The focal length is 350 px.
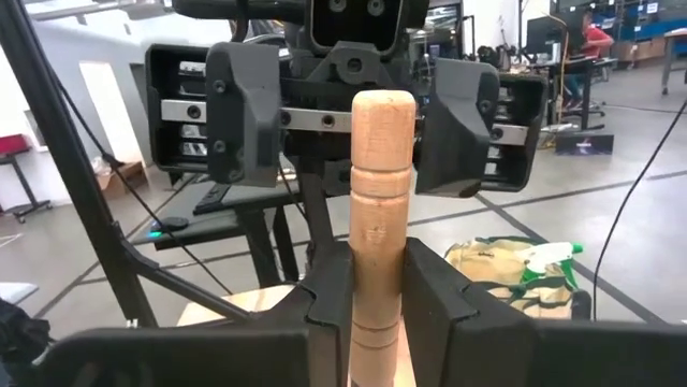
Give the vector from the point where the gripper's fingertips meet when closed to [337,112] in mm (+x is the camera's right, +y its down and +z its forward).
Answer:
(-12, -57, 53)

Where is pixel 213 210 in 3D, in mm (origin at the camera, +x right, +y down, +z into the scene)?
(-456, 52, 1241)

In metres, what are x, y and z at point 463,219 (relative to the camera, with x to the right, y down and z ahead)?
(1.029, 0.202, 2.903)

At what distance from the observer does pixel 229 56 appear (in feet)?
0.45

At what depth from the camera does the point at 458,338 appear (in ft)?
0.20

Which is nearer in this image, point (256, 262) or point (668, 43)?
point (256, 262)

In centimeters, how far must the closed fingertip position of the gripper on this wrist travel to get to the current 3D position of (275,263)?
115.3

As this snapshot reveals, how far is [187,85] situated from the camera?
165 mm

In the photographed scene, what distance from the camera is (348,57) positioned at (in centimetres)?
16.4

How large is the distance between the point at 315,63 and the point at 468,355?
0.491 feet

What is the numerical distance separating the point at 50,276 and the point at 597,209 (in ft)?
15.44

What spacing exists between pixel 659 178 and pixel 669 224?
0.88 metres

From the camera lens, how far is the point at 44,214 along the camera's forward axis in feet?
16.54

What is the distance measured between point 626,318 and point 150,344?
223.5 centimetres

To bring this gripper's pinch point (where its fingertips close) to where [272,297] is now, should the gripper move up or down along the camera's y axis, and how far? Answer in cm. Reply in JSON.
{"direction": "down", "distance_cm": 21.8}

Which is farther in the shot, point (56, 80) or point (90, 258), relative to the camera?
point (90, 258)

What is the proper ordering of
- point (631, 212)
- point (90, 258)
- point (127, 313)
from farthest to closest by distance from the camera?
1. point (90, 258)
2. point (631, 212)
3. point (127, 313)

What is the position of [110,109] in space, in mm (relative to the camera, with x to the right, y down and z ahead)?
(-3486, -1309, 5208)

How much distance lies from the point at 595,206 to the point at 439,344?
3312 millimetres

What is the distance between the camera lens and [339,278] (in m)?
0.08

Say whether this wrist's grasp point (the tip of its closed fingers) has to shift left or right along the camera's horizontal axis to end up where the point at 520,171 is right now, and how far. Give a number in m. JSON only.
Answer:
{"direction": "right", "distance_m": 0.080}

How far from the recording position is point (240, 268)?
2771 mm

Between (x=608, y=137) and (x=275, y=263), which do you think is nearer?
(x=275, y=263)

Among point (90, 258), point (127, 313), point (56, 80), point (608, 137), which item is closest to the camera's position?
point (56, 80)

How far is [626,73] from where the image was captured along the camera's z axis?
6463mm

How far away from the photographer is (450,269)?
83 mm

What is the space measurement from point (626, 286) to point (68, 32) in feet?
21.87
